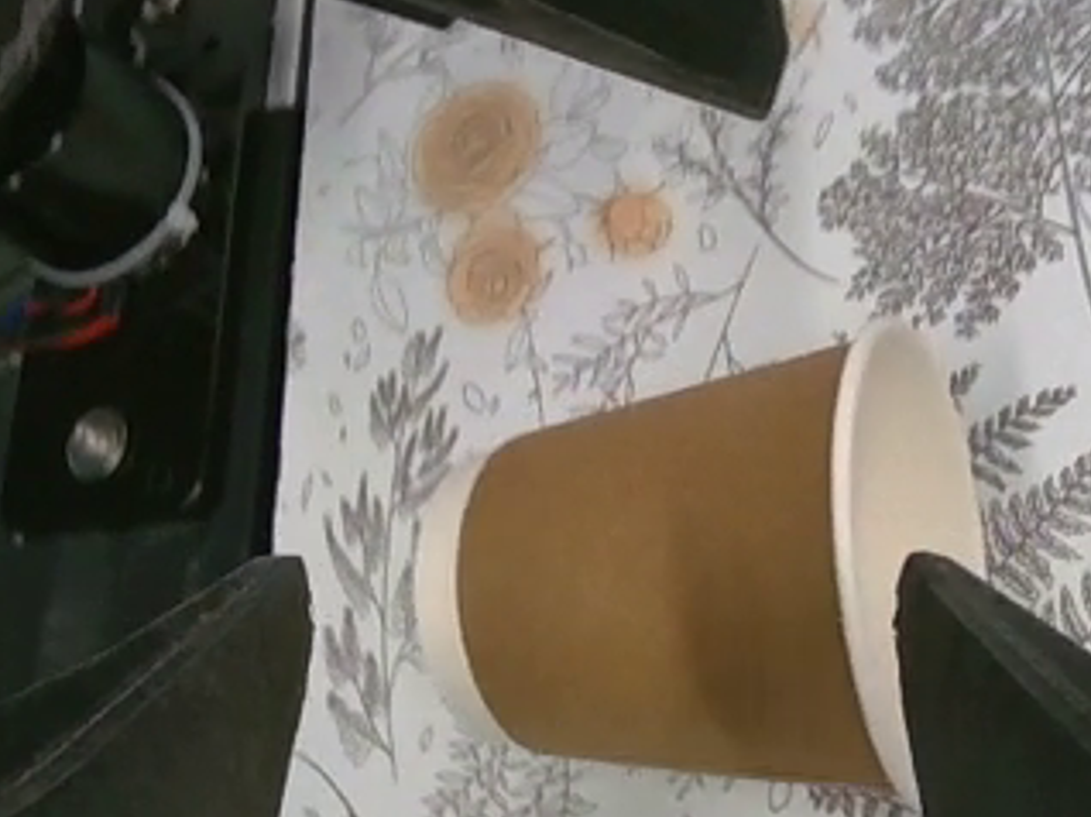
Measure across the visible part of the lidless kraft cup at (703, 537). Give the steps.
Real size: about 6.8 cm
Endpoints: (672, 769), (725, 378)
Size in pixels = sqrt((725 - 672)^2 + (769 - 378)^2) = 395 px
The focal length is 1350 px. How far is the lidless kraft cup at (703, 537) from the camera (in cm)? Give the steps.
Distance from the camera = focal length * real size / size in pixels = 1350 * 6.8 / 395 = 23.2 cm
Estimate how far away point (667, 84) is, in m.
0.18
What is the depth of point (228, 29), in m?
0.41
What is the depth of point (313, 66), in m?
0.40
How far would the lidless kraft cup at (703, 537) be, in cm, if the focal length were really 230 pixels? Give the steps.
Distance from the camera = focal length * real size / size in pixels = 230 * 6.8 / 395 = 4.0 cm
